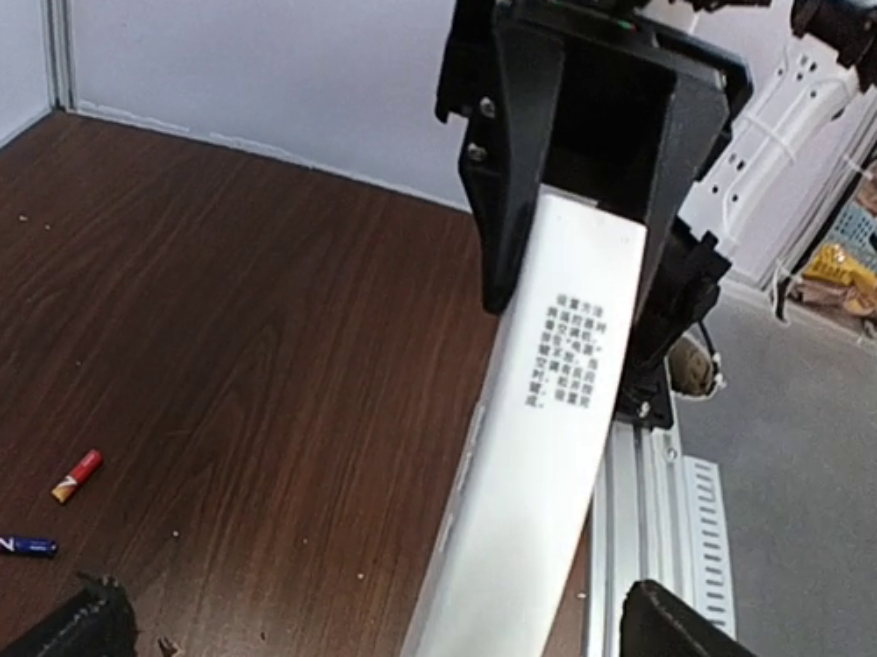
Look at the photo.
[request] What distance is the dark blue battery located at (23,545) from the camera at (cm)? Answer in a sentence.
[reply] The z-distance from the camera to the dark blue battery located at (23,545) is 30.1 centimeters.
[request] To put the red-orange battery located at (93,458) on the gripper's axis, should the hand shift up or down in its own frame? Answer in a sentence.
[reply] To aim directly at the red-orange battery located at (93,458), the end effector must shift, in its own frame, down.
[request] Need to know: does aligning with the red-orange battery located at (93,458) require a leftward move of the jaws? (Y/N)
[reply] Y
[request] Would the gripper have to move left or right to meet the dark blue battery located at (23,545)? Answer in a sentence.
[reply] Relative to the gripper, the dark blue battery located at (23,545) is on the left.
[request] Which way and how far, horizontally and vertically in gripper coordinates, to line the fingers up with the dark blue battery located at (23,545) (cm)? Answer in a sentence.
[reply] The alignment correction needed for the dark blue battery located at (23,545) in the end effector's frame is 21.7 centimeters left and 16.6 centimeters down.
